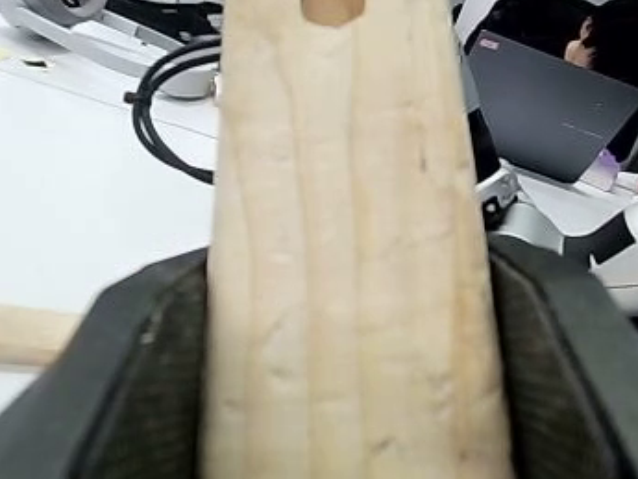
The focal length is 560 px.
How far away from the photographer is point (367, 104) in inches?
3.29

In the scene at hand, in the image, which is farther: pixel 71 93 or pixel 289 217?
pixel 71 93

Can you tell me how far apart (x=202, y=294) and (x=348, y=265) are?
21 mm

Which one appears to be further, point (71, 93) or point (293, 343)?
point (71, 93)

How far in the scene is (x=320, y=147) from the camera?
0.083 meters

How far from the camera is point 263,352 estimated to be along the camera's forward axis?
0.075 metres

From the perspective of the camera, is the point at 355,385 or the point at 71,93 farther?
the point at 71,93

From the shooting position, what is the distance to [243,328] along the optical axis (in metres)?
0.076

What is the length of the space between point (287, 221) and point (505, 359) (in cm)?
3.5

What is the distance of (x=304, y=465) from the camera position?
0.070 meters

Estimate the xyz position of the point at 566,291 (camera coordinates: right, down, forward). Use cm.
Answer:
(3.0, 0.6, 6.7)

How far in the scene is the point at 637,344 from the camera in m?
0.060

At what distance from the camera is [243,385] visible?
7.4cm

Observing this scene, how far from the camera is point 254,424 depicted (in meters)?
0.073

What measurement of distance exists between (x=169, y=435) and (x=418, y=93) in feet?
0.191

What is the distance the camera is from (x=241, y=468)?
0.072 m

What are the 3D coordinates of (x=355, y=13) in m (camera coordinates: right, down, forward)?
(0.006, -0.036, 0.090)

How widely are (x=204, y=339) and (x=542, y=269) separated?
0.046 metres

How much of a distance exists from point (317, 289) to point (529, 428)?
0.031 metres

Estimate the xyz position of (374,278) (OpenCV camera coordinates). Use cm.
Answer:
(0.8, 0.5, 7.6)

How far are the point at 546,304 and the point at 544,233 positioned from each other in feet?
0.995
